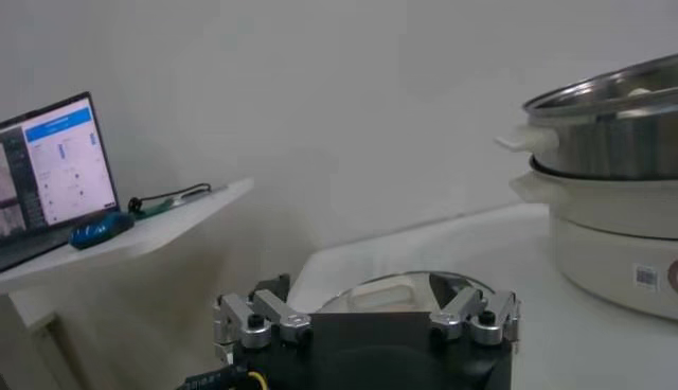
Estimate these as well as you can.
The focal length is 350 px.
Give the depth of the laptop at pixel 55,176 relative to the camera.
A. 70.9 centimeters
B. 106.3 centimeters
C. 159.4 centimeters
A.
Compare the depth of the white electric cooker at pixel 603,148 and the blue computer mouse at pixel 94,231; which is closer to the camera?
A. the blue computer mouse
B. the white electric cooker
B.
